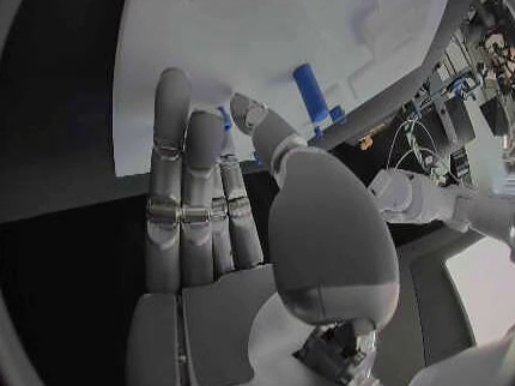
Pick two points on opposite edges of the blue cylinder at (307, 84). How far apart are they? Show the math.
Real size ≈ 4.1 cm
Endpoints: (300, 66), (321, 119)
Size in the image = sqrt((321 - 300)^2 + (119 - 66)^2) = 57 px
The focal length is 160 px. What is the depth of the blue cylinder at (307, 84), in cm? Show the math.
Distance = focal length * real size / size in the image = 160 * 4.1 / 57 = 11.5 cm
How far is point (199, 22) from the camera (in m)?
0.068
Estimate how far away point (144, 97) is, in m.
0.089
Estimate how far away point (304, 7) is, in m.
0.081
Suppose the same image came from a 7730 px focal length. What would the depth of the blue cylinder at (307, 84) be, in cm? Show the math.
Distance = focal length * real size / size in the image = 7730 * 4.1 / 57 = 556.0 cm
